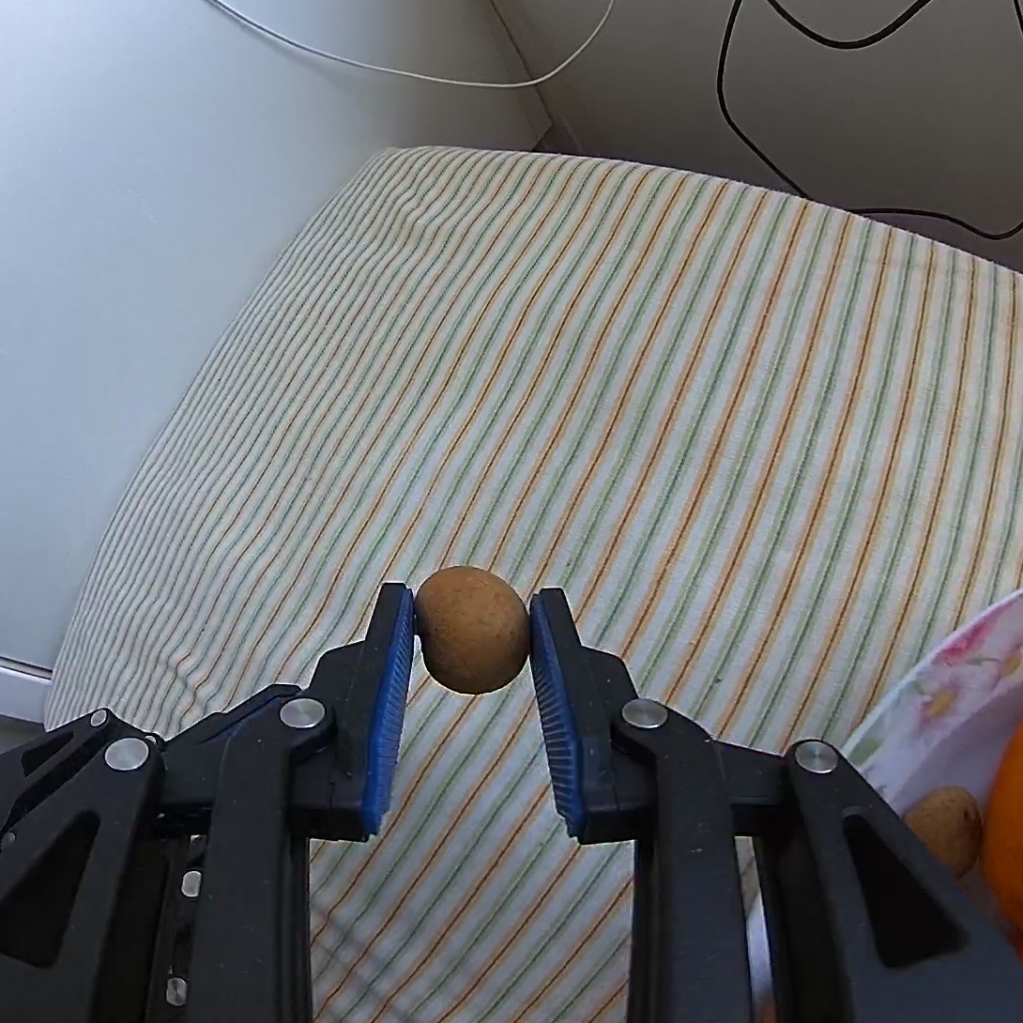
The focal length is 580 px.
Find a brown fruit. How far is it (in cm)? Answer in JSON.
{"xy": [471, 642], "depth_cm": 10.8}
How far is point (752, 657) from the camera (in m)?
0.140
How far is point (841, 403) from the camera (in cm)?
15.5
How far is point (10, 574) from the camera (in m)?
0.267
